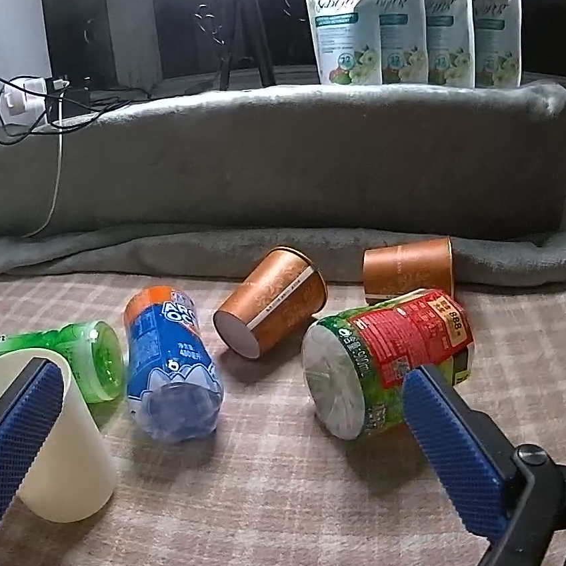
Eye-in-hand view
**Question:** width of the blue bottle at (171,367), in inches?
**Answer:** Around 2.3 in

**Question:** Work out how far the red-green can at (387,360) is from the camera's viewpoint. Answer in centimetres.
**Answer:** Around 21.5 cm

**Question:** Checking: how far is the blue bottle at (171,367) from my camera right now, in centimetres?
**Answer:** Around 25.1 cm

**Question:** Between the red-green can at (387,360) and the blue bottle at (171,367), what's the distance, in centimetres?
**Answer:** Around 13.2 cm

